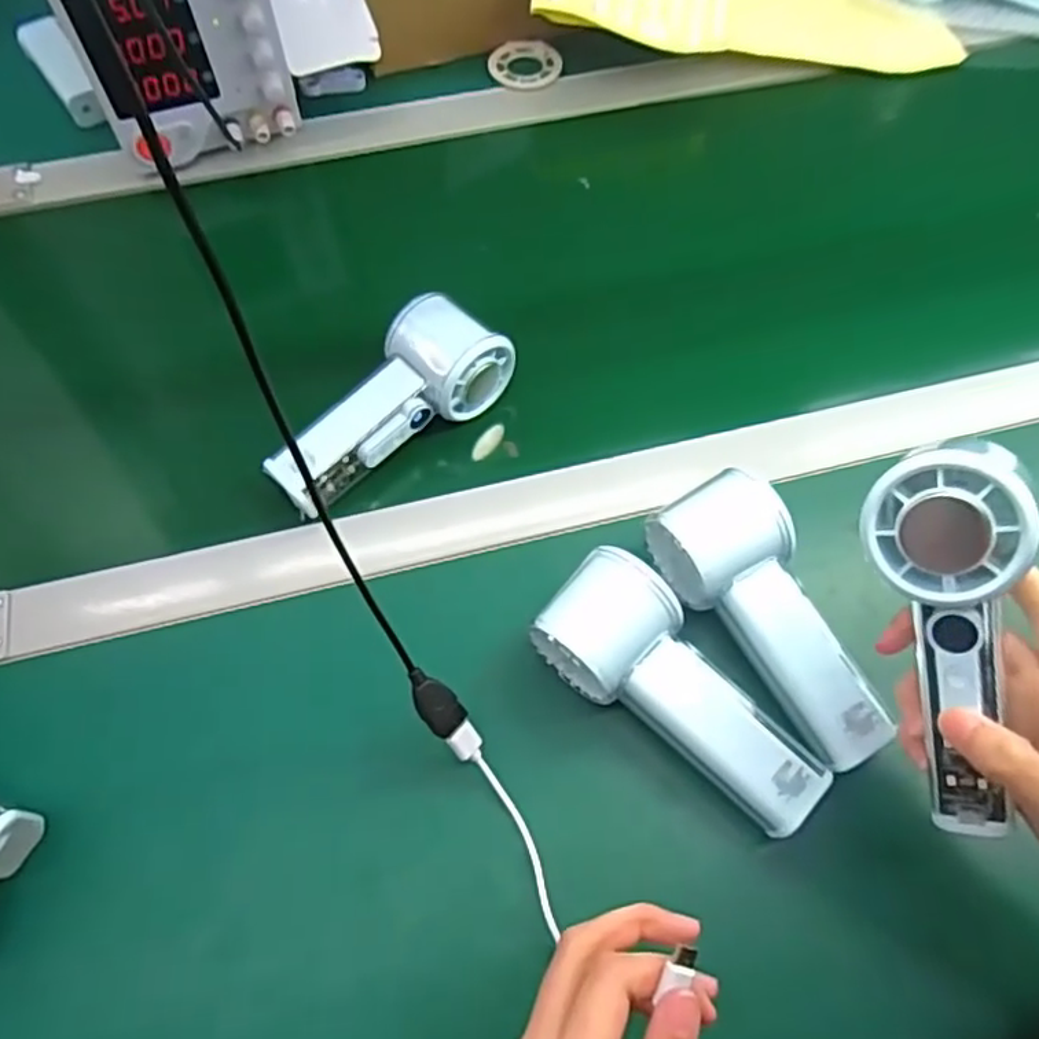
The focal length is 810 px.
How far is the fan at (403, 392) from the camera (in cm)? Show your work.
Edge pixels: (479, 321), (301, 518)
Physical size ≈ 15.2 cm
Apparent size = sqrt((479 - 301)^2 + (518 - 321)^2) = 266 px
Distance from the camera = focal length * physical size / apparent size = 810 * 15.2 / 266 = 46.3 cm
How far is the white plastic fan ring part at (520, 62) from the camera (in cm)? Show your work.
Edge pixels: (486, 65), (563, 65)
Physical size ≈ 6.1 cm
Apparent size = 563 - 486 = 77 px
Distance from the camera = focal length * physical size / apparent size = 810 * 6.1 / 77 = 64.2 cm
